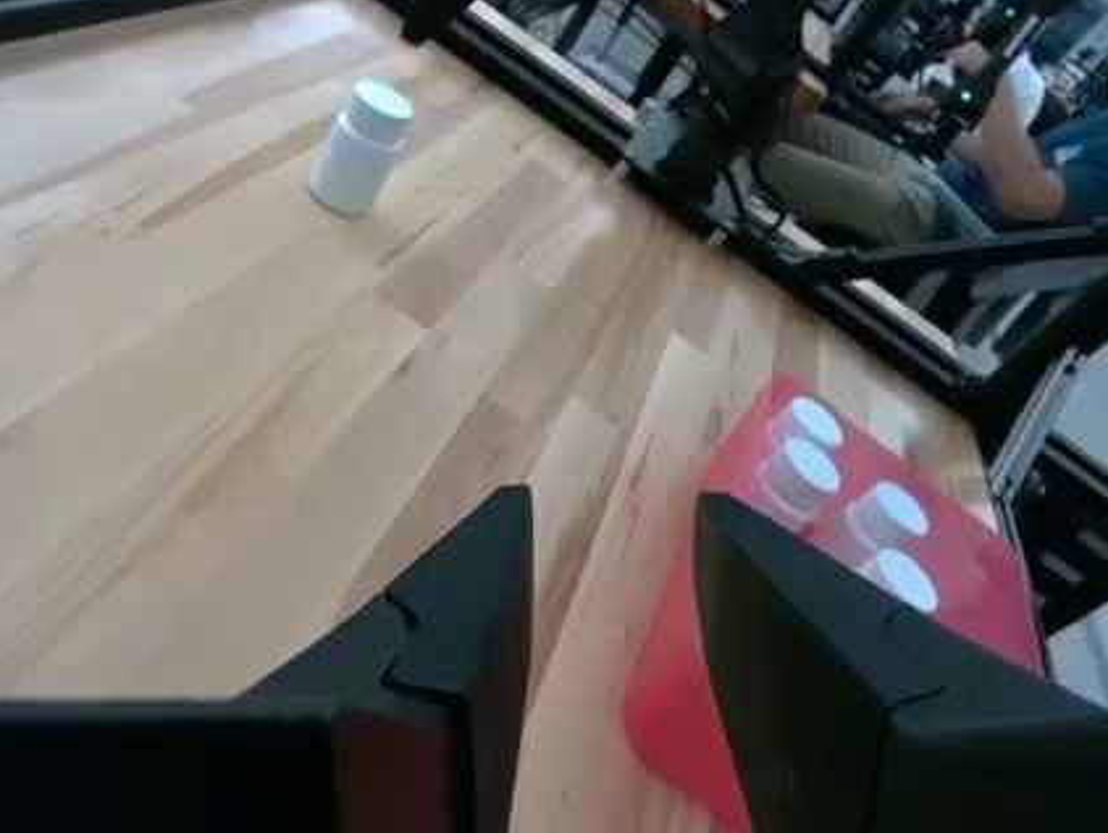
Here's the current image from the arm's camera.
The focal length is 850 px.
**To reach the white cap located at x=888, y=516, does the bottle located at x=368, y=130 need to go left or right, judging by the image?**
Right

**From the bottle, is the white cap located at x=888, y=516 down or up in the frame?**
Down

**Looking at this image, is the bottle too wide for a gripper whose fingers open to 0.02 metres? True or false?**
True

